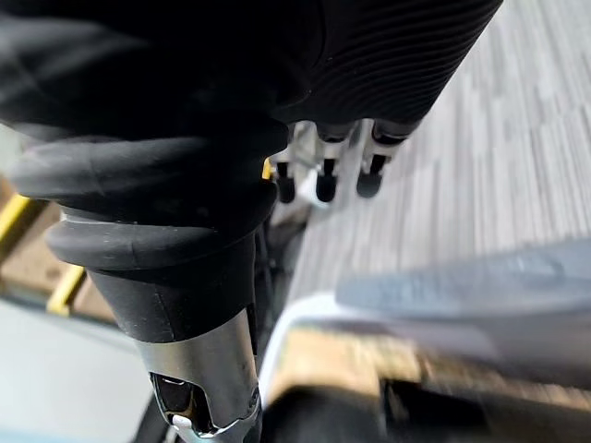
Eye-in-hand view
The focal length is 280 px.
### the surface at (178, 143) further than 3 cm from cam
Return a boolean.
true

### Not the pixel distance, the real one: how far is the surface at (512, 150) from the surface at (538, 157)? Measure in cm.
6.8

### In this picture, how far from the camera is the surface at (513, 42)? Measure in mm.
778

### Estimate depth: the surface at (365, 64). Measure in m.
0.068

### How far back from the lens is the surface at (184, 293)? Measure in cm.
7.3

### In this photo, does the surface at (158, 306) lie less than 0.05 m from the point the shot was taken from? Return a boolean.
false

